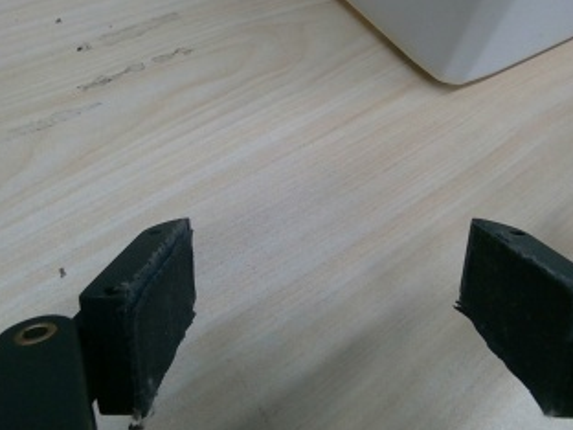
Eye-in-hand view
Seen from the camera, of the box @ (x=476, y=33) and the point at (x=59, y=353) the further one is the box @ (x=476, y=33).
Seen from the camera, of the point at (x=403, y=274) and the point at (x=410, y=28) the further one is the point at (x=410, y=28).
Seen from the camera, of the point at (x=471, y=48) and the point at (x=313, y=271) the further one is the point at (x=471, y=48).
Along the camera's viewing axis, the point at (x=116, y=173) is 14.9 cm out.
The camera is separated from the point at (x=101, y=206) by 14.1 cm.
